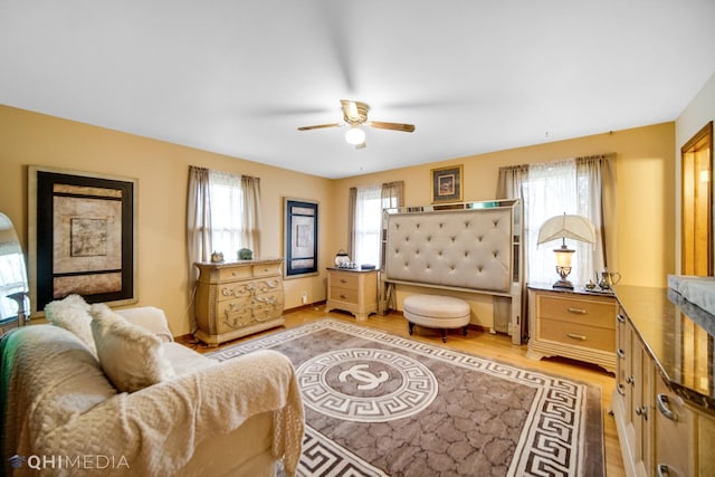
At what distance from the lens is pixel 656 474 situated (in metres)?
1.03

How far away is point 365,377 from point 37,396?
208 centimetres

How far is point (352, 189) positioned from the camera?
500 centimetres

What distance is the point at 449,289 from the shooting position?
380 cm

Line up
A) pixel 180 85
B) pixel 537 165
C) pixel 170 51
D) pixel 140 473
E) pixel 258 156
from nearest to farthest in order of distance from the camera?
pixel 140 473
pixel 170 51
pixel 180 85
pixel 537 165
pixel 258 156

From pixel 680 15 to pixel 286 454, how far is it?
9.44ft

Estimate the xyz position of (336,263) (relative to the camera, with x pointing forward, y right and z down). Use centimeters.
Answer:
(474, -36, 42)

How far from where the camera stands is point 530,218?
11.1 feet

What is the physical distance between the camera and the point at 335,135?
3084mm

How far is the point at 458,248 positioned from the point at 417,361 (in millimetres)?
1627

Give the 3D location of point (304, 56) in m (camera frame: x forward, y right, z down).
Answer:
(1.72, -0.33, -1.14)

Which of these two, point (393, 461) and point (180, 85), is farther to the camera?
point (180, 85)

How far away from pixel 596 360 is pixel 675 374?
246 centimetres

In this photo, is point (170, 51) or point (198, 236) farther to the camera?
point (198, 236)

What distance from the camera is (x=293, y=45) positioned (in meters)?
1.62

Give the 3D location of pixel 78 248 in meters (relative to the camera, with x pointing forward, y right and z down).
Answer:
(2.68, -2.72, 0.10)

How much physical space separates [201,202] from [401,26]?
10.2 feet

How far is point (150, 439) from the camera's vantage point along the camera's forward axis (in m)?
0.84

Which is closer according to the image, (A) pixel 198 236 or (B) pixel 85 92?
(B) pixel 85 92

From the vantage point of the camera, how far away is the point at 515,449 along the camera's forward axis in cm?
162

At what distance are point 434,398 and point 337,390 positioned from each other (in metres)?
0.76

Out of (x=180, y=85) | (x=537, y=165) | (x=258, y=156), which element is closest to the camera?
(x=180, y=85)

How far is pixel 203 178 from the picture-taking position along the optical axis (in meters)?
3.53
